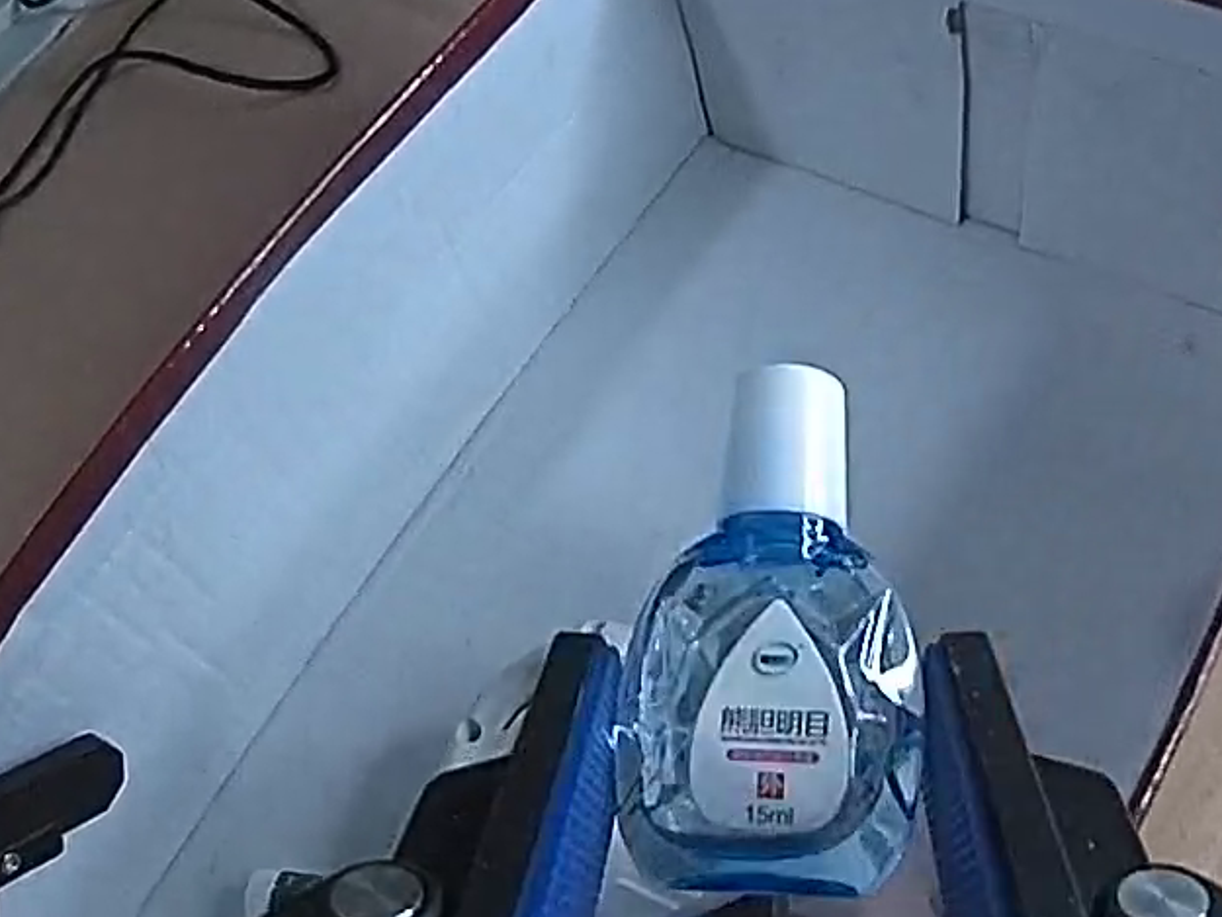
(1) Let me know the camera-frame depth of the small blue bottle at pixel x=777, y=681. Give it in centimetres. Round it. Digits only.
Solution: 11
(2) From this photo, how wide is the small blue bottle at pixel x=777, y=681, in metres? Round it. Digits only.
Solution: 0.03
